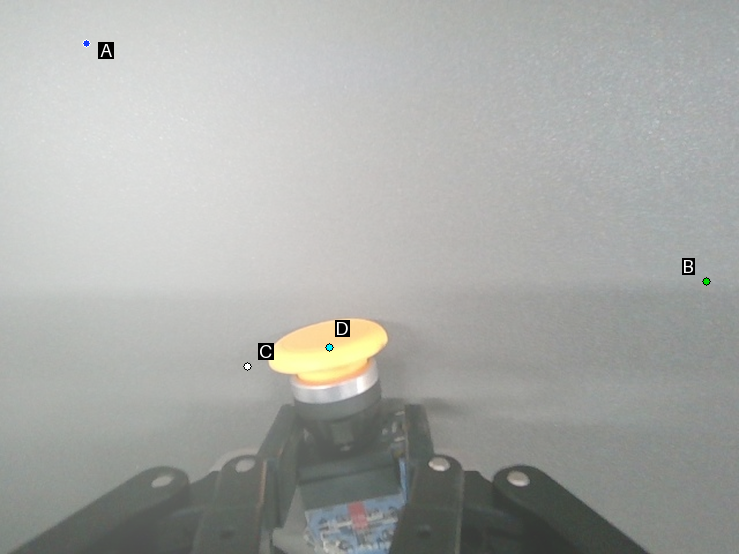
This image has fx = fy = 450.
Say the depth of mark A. about 6.1 inches
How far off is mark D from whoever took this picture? about 5.6 inches
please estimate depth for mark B about 6.3 inches
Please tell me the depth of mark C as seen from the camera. about 6.6 inches
